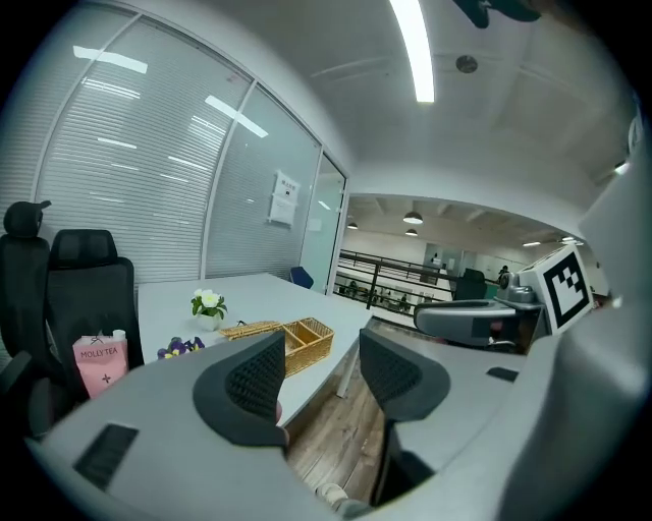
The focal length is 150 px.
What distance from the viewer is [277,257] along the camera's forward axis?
4.973 ft

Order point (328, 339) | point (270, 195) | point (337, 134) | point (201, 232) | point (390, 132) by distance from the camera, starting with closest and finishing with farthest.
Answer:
point (328, 339)
point (201, 232)
point (270, 195)
point (337, 134)
point (390, 132)

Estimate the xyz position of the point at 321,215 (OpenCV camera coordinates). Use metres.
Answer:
(-0.054, -0.632, 2.186)

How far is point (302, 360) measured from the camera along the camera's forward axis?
14.81 inches

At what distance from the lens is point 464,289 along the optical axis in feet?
5.45

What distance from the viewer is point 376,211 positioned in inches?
175.62

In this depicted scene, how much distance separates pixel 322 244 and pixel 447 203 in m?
2.11

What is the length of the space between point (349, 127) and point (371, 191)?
1265 millimetres

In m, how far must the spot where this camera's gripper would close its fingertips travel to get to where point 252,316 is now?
0.64

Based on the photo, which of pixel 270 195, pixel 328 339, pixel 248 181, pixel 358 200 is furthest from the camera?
pixel 358 200

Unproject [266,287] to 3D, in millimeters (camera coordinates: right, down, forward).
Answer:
(-405, 200, 1015)

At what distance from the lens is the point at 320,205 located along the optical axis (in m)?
2.11

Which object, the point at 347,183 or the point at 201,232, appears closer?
the point at 201,232

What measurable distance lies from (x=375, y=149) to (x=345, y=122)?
0.73 meters

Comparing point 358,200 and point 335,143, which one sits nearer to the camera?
point 335,143

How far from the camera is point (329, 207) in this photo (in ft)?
7.70

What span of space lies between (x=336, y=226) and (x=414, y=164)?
1.71 metres

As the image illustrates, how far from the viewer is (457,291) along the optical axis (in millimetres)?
1736

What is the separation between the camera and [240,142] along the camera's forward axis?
0.92 m

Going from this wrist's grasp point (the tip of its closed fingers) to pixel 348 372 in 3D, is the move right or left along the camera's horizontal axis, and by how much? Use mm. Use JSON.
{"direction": "right", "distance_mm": 155}

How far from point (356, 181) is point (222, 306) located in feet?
9.39

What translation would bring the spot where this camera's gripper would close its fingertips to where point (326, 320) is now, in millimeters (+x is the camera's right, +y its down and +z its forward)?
(-1, 248, 612)

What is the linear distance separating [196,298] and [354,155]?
3.17 m

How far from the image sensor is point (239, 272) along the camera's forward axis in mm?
1164

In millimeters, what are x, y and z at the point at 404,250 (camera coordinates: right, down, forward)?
(2406, -234, 4332)

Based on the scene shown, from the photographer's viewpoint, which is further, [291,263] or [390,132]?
[390,132]

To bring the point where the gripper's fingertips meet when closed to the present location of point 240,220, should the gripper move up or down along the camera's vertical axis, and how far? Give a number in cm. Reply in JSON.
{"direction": "up", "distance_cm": 35.3}
